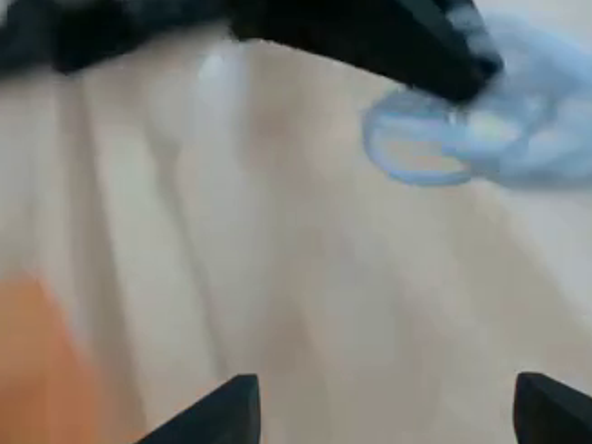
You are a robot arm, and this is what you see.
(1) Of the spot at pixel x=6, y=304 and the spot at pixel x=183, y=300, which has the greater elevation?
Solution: The spot at pixel x=6, y=304
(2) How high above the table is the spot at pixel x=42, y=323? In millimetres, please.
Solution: 39 mm
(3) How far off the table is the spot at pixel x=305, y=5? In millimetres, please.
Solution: 173 mm
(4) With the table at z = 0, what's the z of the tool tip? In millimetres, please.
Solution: 161 mm
